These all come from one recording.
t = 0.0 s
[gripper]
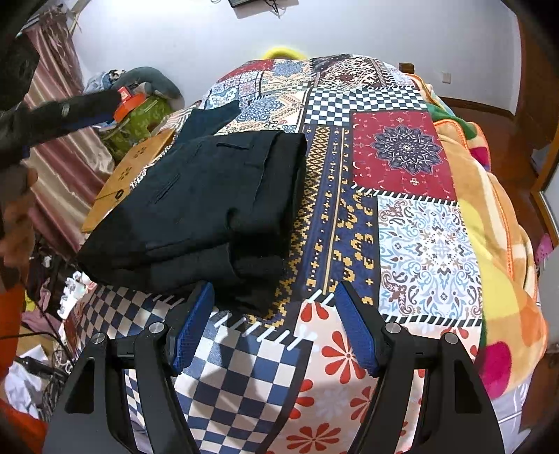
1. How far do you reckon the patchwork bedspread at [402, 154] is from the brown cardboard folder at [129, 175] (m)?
0.865 metres
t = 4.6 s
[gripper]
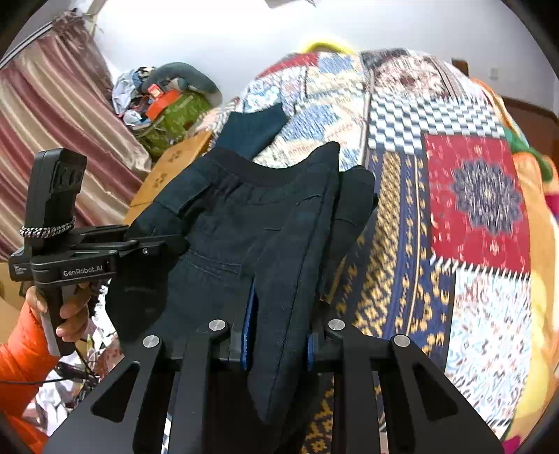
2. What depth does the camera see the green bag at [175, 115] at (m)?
1.278 metres
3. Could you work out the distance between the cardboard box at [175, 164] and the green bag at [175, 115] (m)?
0.837 metres
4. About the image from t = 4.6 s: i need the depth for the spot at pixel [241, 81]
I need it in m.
1.349 metres
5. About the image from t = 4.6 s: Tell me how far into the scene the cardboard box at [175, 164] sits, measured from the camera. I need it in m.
0.756 metres
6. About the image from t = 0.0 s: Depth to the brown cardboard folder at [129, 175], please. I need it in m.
0.687 metres
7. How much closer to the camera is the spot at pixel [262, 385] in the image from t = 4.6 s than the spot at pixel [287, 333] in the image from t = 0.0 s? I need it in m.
0.064 metres
